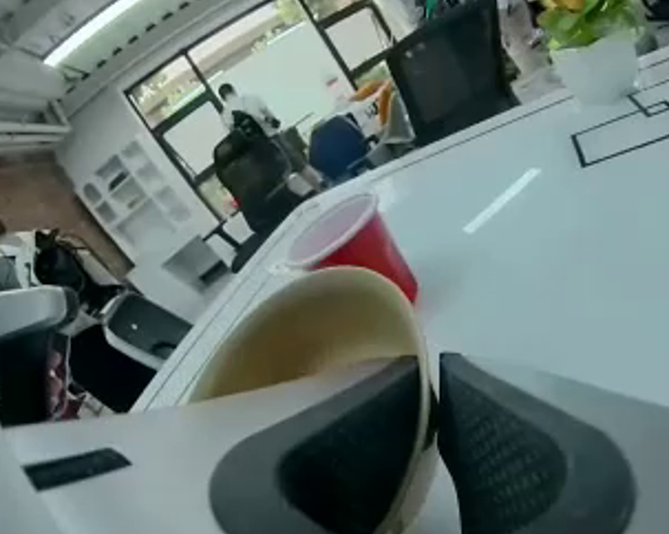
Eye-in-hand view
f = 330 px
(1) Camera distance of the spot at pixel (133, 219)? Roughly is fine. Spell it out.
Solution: three hundred eighty-nine centimetres
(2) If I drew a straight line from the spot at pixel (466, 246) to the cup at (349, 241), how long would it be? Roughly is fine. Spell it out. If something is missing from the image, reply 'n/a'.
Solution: ten centimetres
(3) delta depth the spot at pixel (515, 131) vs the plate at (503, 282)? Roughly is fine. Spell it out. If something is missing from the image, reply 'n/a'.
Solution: n/a
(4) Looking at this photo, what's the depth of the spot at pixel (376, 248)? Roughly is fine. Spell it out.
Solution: twenty centimetres
